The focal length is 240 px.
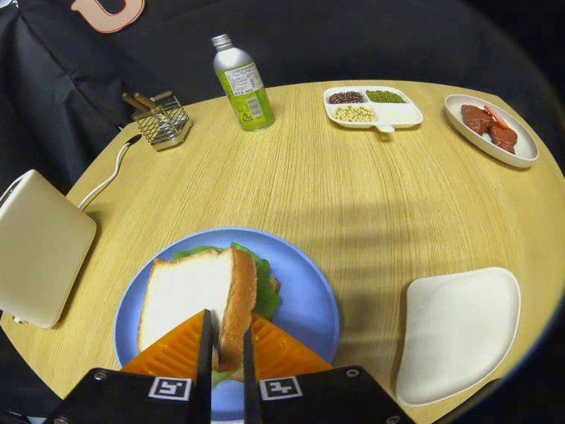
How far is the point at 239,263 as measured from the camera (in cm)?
14.4

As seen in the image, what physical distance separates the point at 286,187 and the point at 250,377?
25.2 centimetres

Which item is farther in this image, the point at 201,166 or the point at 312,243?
the point at 201,166

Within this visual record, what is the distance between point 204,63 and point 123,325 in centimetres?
75.4

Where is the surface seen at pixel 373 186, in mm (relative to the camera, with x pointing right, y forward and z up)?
(108, 273, 34)

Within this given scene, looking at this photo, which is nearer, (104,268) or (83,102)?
(104,268)

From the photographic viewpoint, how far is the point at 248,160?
0.356 metres

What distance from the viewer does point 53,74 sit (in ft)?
1.557

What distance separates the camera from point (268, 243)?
8.61 inches

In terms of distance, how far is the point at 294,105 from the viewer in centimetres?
44.5

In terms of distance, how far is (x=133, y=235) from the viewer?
11.90 inches

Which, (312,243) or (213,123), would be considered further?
(213,123)

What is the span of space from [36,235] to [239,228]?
266 mm

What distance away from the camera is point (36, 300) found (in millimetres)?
171

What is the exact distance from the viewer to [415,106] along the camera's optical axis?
0.330 m

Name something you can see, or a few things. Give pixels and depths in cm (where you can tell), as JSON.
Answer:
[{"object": "blue plate", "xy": [306, 297], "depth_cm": 18.9}, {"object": "green label", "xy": [243, 85], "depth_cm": 32.1}, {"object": "white toaster", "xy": [31, 252], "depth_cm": 17.7}, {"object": "white tray", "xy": [459, 330]}, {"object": "wire basket", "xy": [161, 122]}]

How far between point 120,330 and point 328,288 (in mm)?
192

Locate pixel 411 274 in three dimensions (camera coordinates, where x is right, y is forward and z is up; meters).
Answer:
(0.122, 0.196, -0.063)
